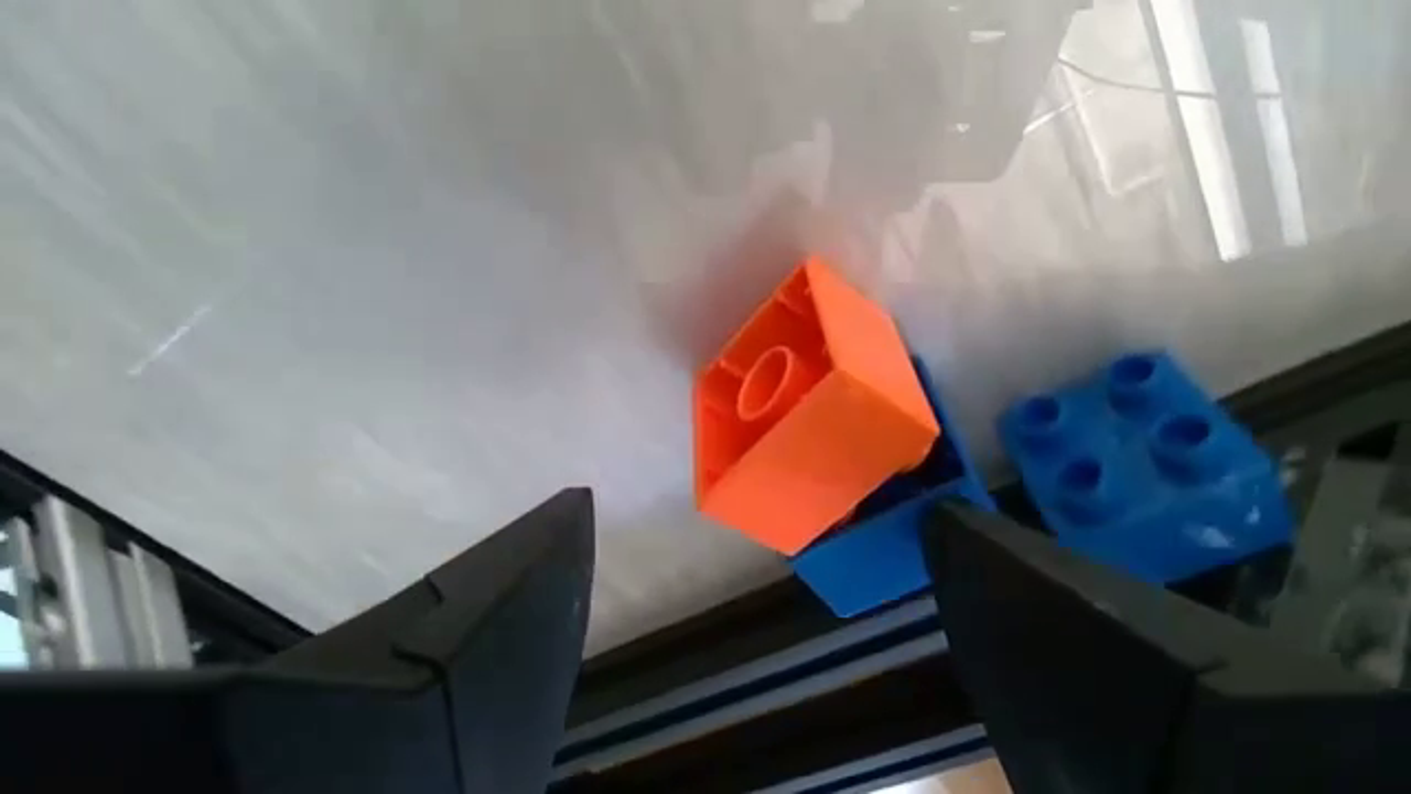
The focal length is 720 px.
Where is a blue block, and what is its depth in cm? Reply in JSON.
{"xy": [1138, 433], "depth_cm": 11.6}
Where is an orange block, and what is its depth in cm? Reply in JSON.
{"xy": [841, 415], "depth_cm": 9.1}
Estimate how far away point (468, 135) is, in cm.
9.7
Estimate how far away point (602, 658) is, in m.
0.17
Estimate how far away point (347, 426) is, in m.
0.13
